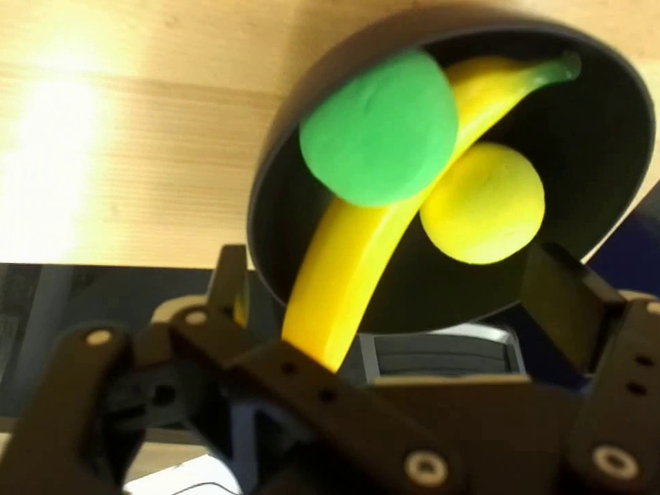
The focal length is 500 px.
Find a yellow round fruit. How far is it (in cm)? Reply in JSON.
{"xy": [485, 202], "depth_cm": 22.1}
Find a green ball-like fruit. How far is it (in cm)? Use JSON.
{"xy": [382, 130], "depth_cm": 18.4}
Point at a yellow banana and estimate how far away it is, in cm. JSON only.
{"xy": [339, 276], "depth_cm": 21.9}
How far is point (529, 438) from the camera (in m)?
0.08
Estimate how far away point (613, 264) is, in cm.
144.7
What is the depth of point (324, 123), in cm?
18.7
